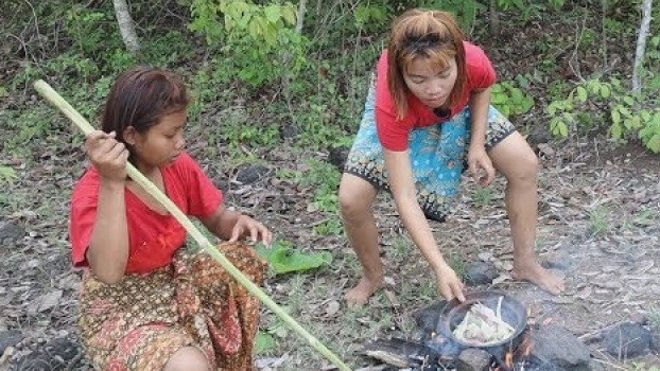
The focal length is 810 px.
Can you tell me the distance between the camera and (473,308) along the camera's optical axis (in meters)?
3.12

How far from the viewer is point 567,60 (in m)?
5.98

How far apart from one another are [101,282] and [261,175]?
2.50 metres

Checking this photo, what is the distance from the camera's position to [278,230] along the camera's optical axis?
446 cm

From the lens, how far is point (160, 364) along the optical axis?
2.45 m

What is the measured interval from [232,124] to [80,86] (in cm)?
179

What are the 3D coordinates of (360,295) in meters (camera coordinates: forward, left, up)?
(3.72, -0.14, -0.50)

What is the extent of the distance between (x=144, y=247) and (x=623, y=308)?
2074 mm

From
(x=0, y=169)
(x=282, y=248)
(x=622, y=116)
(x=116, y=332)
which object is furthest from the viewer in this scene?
(x=622, y=116)

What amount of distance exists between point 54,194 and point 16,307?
142 cm

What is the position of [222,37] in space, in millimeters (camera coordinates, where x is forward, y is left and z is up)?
(5751, 761, 1046)

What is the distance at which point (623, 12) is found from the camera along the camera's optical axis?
6.54 metres

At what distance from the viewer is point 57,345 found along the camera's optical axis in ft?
11.3

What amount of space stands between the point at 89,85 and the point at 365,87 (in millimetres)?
2442

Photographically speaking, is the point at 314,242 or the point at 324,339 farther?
the point at 314,242

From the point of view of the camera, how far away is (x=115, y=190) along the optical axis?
2296 mm

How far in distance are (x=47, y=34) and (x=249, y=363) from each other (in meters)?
5.46

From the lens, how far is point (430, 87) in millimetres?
2990

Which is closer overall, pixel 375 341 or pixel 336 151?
pixel 375 341

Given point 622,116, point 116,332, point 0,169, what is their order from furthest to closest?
point 622,116, point 0,169, point 116,332

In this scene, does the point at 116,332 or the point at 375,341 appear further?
the point at 375,341

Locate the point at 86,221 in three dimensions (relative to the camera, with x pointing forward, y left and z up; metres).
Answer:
(2.49, 0.75, -0.11)

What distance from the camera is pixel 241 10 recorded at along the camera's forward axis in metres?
4.72
